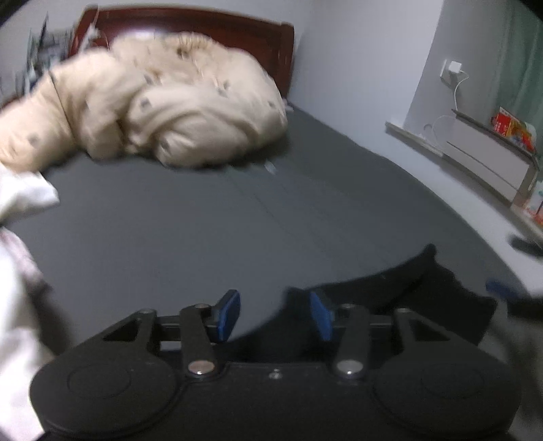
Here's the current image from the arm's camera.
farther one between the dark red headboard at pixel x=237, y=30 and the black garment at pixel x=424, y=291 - the dark red headboard
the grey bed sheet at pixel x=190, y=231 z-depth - 30.9 centimetres
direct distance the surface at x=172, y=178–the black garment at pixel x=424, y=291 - 44.3 centimetres
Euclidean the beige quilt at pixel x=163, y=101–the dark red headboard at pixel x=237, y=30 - 136.3 centimetres
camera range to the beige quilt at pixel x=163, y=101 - 37.7 centimetres
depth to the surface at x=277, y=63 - 141.2 centimetres
